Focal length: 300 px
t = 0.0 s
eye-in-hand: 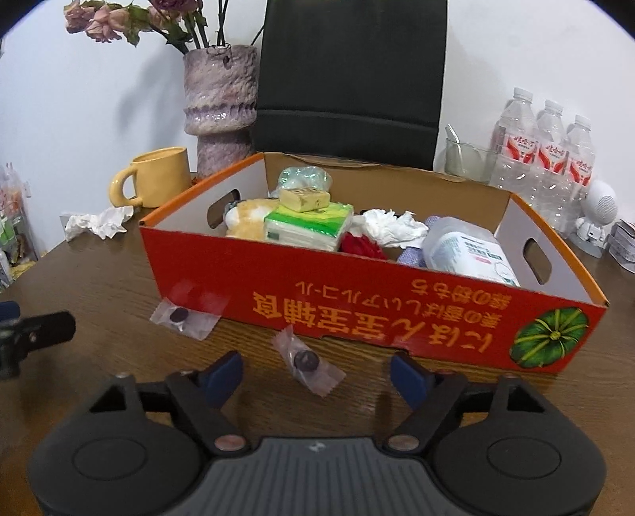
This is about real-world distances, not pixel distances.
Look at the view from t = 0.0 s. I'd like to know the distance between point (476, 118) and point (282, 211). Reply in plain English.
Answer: The straight-line distance between point (476, 118) and point (282, 211) is 41.0 cm.
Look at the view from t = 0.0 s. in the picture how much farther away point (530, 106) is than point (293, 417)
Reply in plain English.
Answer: Relative to point (293, 417), point (530, 106) is further back by 17.9 cm.
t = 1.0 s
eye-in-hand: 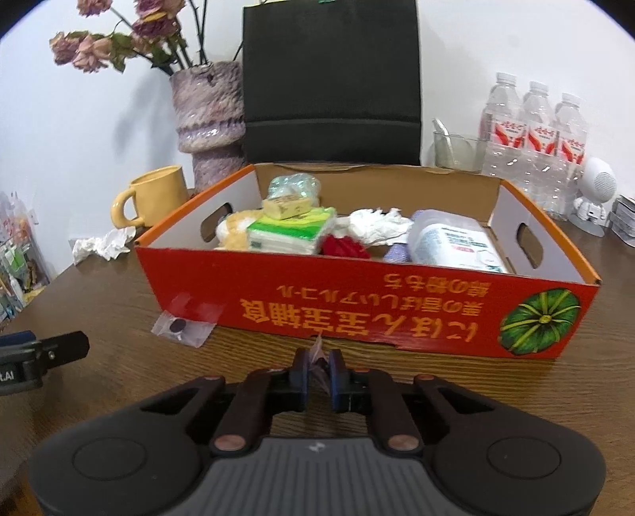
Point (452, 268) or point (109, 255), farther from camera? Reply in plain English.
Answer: Of point (452, 268) and point (109, 255), the more remote from the camera is point (109, 255).
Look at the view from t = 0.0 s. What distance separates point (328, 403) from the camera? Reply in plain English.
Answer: Point (328, 403) sits 15.9 cm from the camera.
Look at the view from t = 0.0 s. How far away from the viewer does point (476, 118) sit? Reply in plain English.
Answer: From where the picture was taken, point (476, 118) is about 38.2 cm away.
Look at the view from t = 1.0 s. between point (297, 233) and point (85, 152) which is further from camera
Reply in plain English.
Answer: Of point (297, 233) and point (85, 152), the one with the larger depth is point (85, 152).
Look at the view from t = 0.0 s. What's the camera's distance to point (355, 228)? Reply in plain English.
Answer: The distance between the lens and point (355, 228) is 24.4 cm.
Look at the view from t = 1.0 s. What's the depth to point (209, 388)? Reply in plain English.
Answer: Point (209, 388) is at a depth of 7.9 cm.
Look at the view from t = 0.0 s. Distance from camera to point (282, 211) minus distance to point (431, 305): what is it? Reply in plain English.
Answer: Taking point (431, 305) as the reference, point (282, 211) is farther away by 4.1 cm.
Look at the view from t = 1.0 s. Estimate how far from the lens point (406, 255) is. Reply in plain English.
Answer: Point (406, 255) lies at roughly 24.6 cm from the camera.
